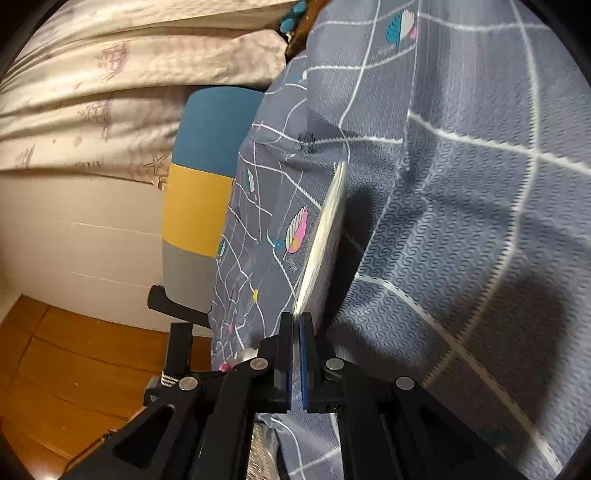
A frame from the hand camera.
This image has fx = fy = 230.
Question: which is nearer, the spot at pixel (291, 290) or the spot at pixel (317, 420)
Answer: The spot at pixel (317, 420).

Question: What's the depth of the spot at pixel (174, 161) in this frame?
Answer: Around 83.4 cm.

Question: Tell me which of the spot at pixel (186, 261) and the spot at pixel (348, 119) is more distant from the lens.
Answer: The spot at pixel (186, 261).

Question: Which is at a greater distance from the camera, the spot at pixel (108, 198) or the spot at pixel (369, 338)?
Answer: The spot at pixel (108, 198).

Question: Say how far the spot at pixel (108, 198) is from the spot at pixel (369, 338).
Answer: Around 143.4 cm.

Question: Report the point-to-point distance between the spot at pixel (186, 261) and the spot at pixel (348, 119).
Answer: Around 102.7 cm.

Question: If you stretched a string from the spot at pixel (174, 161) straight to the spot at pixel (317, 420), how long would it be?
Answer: Around 103.3 cm.

